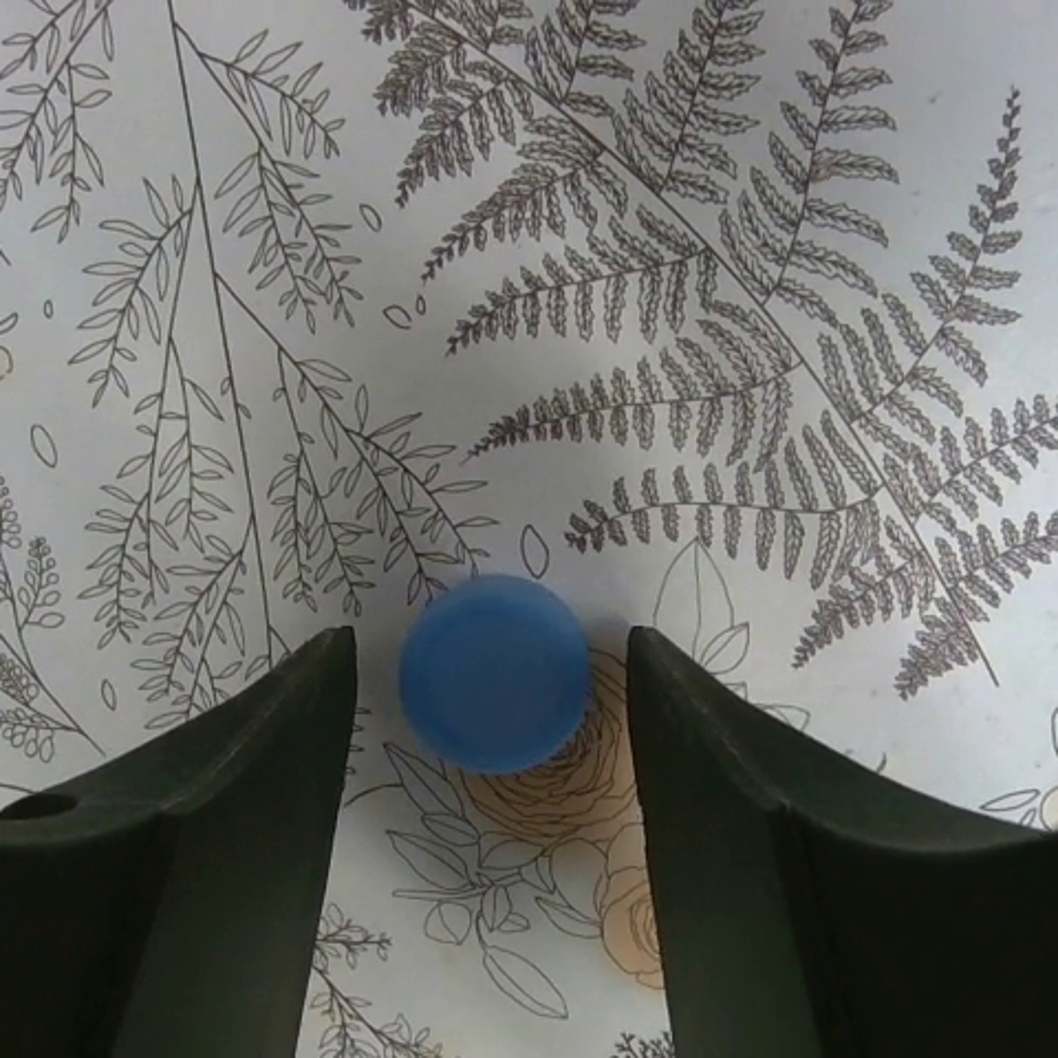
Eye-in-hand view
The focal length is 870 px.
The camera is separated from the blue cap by 5.5 inches.
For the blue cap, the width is 1.2 inches.
